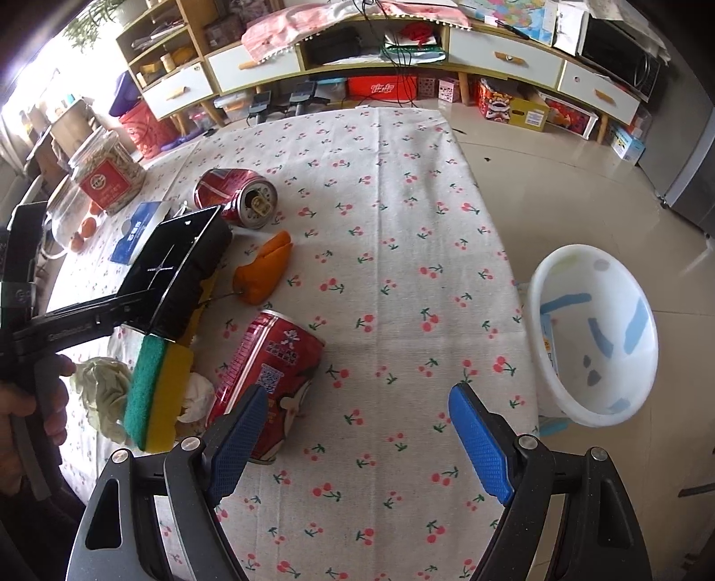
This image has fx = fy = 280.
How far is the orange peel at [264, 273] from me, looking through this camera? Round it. 20 cm, roughly.
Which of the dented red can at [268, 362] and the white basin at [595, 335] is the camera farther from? The white basin is deeper.
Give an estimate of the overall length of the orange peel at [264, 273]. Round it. 6 cm end to end.
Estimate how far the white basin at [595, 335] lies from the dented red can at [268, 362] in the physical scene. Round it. Roughly 40 cm in a straight line.
